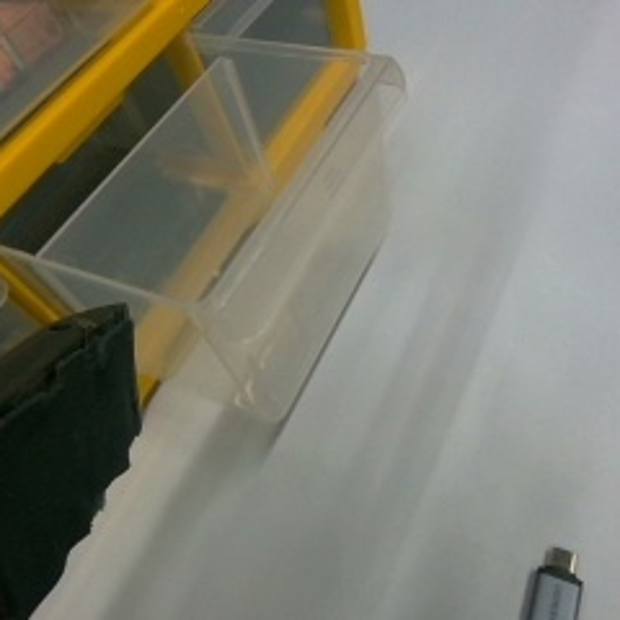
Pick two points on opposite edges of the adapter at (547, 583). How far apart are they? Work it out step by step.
Actual size: about 1.8 cm
Opposite edges: (528, 583), (582, 583)
Size in the image = 582 - 528 = 54 px
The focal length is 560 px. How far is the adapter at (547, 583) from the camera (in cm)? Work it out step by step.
Distance from the camera = focal length * actual size / size in the image = 560 * 1.8 / 54 = 18.7 cm
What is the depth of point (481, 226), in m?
0.278
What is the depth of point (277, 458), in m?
0.228
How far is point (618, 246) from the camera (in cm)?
25.6
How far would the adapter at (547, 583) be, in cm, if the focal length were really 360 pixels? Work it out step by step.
Distance from the camera = focal length * actual size / size in the image = 360 * 1.8 / 54 = 12.0 cm
